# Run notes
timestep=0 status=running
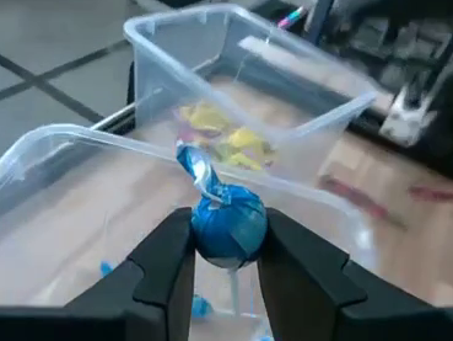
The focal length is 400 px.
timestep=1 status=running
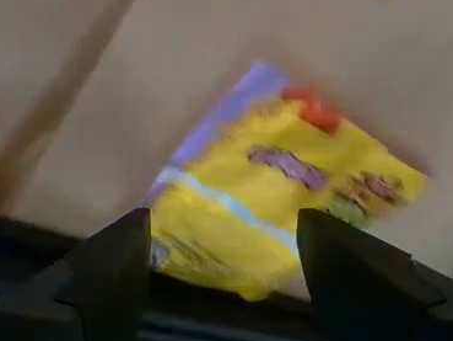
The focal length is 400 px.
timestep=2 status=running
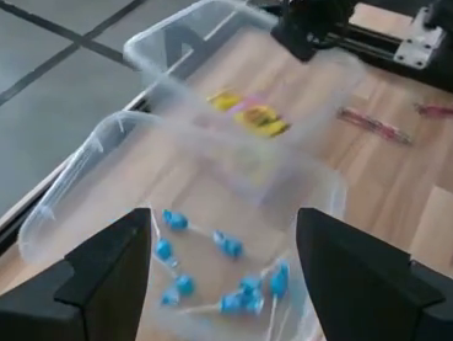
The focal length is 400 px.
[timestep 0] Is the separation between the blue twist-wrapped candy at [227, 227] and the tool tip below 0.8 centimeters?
No
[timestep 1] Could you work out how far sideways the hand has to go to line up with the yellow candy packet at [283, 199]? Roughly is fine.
Right by 2 centimeters
